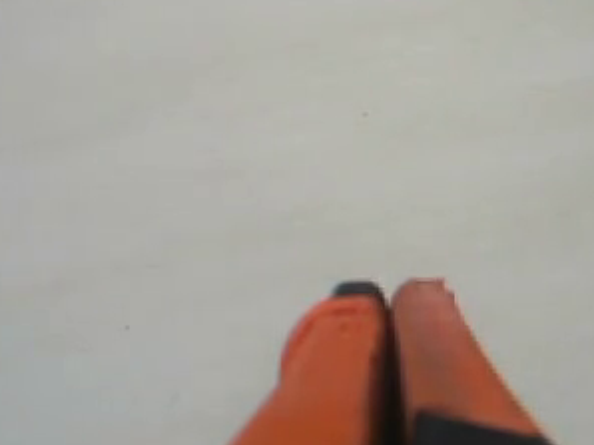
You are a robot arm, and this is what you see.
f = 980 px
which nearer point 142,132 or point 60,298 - point 60,298
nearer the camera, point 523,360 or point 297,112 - point 523,360
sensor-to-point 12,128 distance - 507 mm
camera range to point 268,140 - 461 mm
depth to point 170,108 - 497 mm
